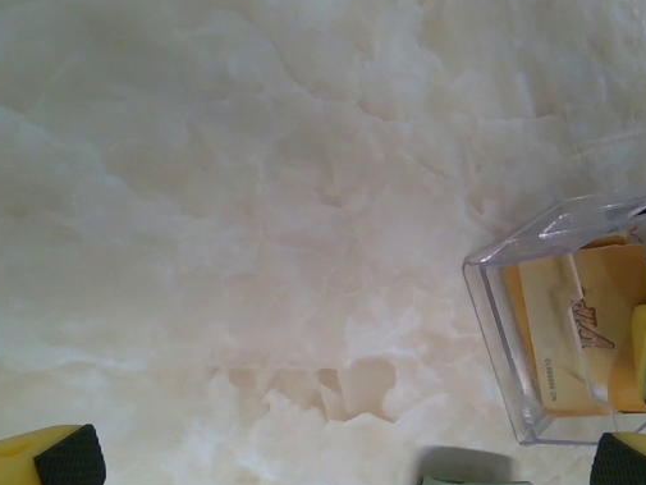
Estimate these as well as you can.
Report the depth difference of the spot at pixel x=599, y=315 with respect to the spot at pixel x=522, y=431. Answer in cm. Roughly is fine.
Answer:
-3
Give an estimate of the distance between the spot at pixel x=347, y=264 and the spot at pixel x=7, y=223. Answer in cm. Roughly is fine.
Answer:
12
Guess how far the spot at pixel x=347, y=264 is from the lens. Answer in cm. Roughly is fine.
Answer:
20
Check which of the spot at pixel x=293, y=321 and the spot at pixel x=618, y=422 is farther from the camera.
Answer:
spot at pixel x=618, y=422
